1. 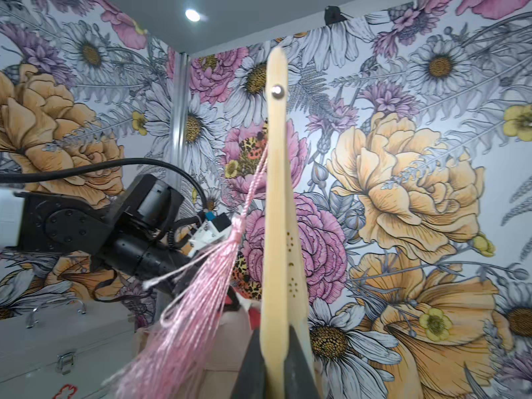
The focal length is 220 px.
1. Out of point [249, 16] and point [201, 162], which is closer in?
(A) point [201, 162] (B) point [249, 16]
B
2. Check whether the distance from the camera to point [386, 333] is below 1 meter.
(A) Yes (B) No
A
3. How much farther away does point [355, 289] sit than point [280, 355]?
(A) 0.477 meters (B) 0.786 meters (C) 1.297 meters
A
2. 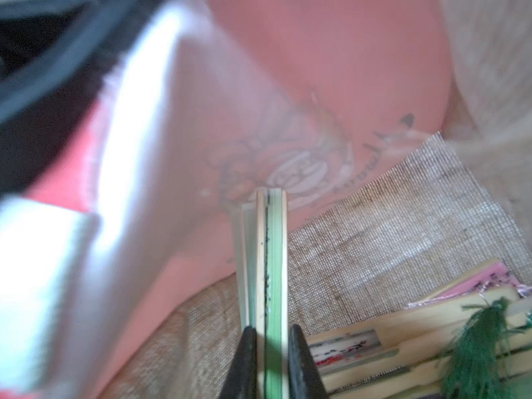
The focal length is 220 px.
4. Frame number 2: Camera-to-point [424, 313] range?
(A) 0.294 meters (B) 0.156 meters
B
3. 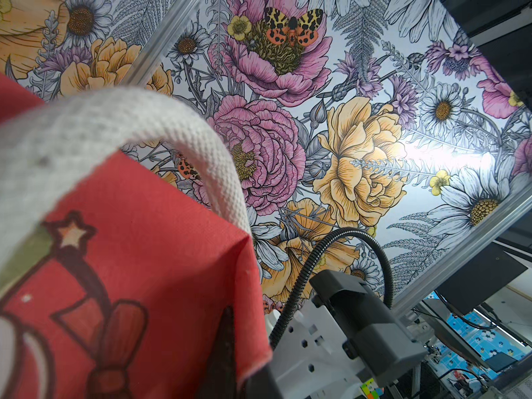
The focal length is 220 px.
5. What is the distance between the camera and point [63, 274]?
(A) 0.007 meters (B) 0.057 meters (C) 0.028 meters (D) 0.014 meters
B
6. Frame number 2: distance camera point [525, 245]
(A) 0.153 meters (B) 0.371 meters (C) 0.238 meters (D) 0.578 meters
A
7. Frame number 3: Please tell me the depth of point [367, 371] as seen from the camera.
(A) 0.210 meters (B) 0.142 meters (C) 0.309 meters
A
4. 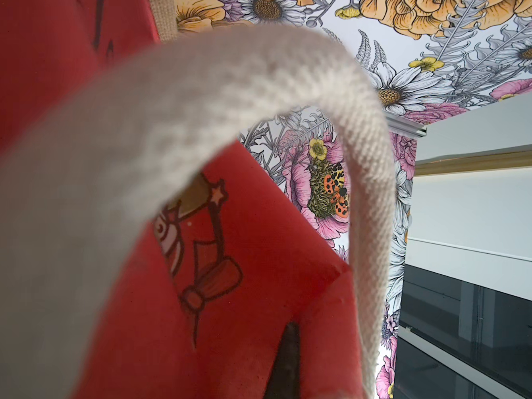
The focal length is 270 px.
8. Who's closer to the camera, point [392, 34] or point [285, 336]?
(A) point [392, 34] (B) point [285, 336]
B
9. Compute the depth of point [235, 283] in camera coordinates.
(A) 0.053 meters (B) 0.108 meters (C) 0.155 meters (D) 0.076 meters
B
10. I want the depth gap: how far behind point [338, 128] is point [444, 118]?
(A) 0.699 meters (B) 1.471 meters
A
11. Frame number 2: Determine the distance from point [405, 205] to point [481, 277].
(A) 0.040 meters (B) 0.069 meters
B
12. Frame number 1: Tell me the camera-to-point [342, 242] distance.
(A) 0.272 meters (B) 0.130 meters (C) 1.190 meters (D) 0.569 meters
D
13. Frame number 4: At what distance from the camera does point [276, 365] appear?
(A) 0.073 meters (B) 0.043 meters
A
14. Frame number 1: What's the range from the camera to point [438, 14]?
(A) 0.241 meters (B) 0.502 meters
B
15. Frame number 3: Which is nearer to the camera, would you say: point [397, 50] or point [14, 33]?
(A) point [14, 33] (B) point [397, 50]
A
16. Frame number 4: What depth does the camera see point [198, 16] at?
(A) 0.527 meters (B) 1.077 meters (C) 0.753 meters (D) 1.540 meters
A
